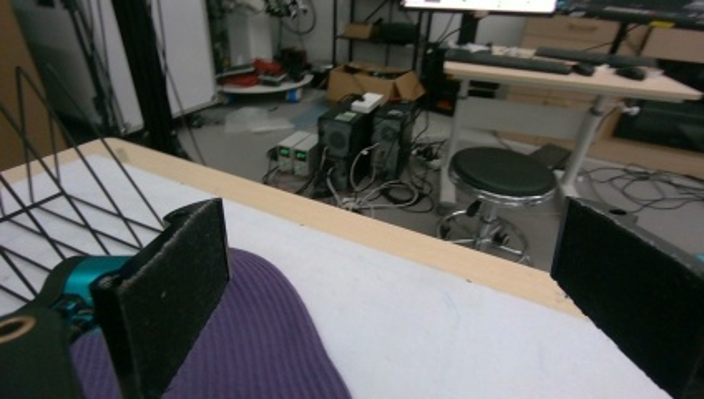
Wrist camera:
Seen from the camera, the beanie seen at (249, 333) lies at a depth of 29 centimeters.
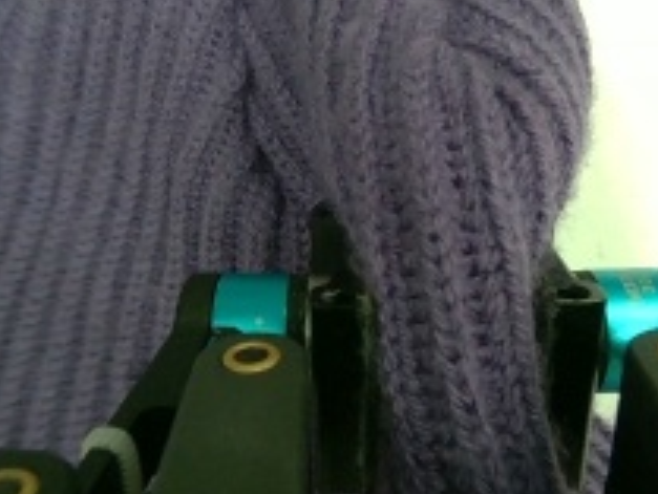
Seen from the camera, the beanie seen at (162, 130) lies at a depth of 11 centimeters.
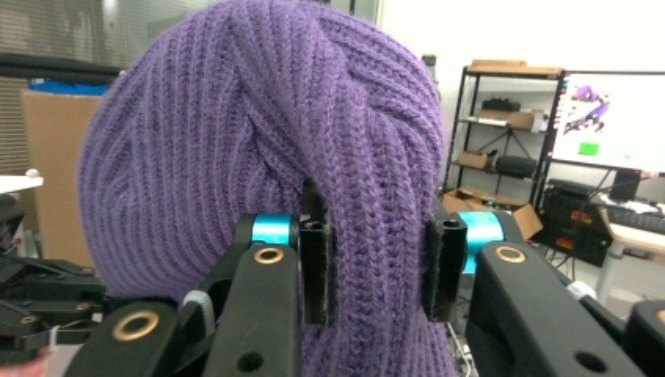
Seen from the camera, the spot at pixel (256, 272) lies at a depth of 7 centimeters.
